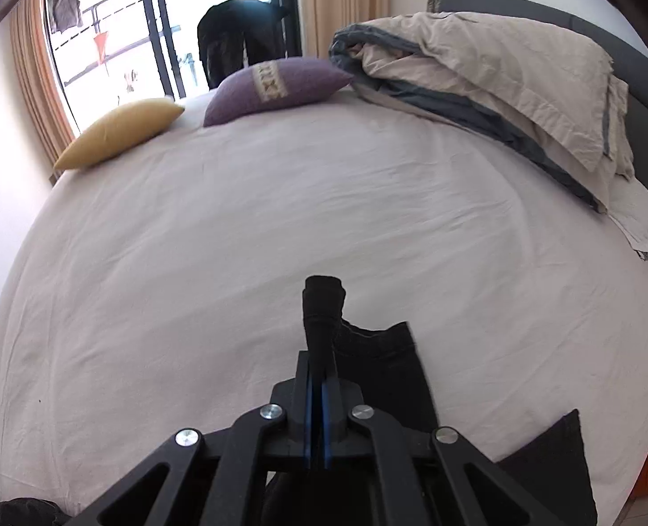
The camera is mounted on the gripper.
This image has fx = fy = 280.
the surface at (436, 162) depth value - 455 mm
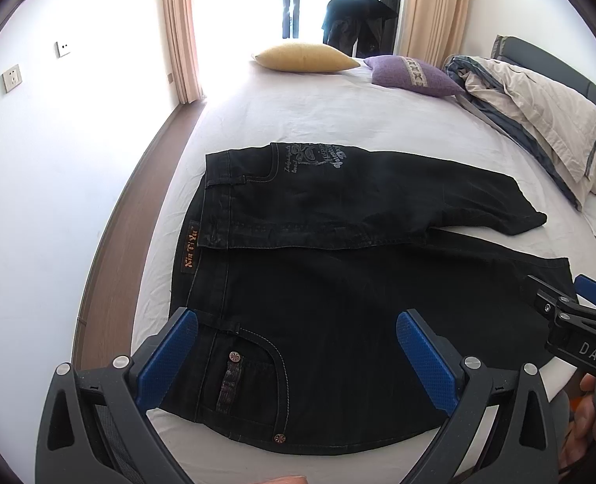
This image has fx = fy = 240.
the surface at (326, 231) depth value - 298 mm
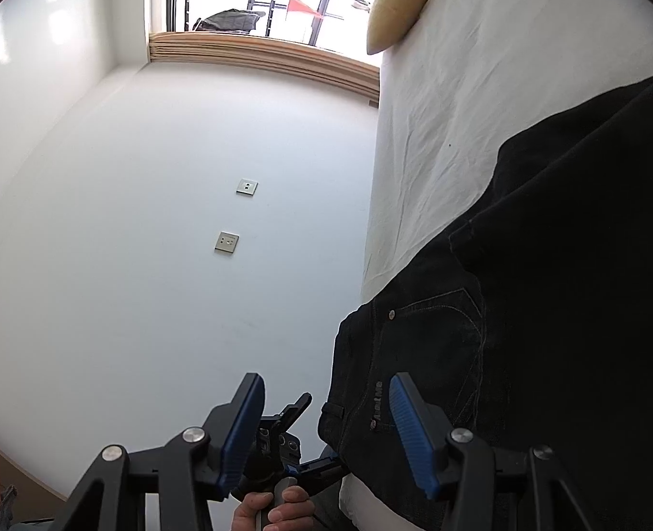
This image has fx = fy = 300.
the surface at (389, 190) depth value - 472 mm
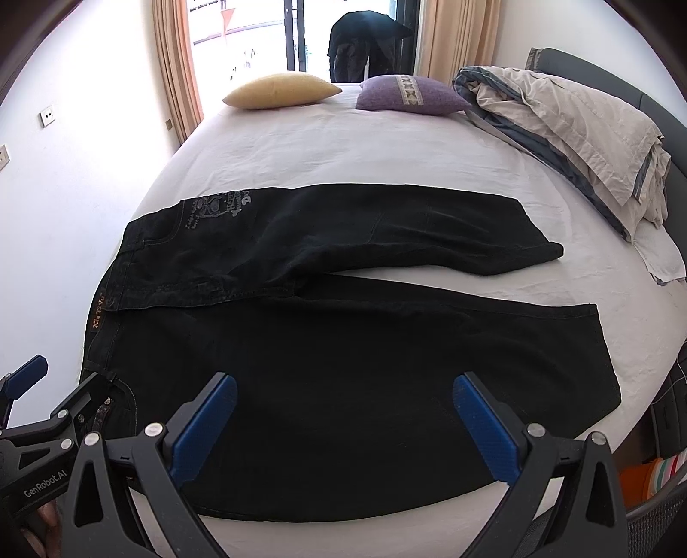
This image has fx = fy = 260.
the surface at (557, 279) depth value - 343 mm
